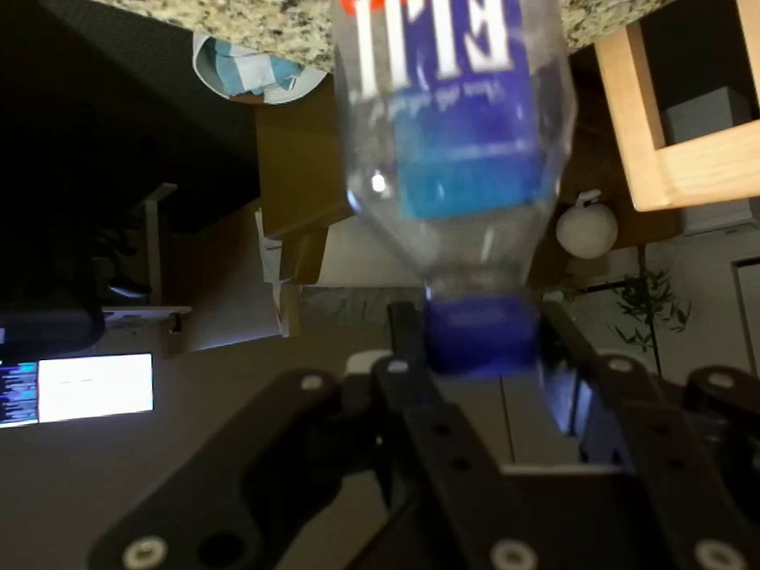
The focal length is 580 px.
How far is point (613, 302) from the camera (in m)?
3.230
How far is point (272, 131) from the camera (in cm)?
191.2
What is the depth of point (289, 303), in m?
2.502
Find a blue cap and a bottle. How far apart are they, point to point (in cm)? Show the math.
Blue cap: pixel (477, 327), depth ≈ 15.8 cm
Bottle: pixel (453, 74), depth ≈ 15.7 cm
Difference across the image ≈ 6.9 cm
Depth difference = 15.8 − 15.7 = 0.1 cm
Total distance = √(difference across the image² + depth difference²) = √(6.9² + 0.1²) = 6.9 cm
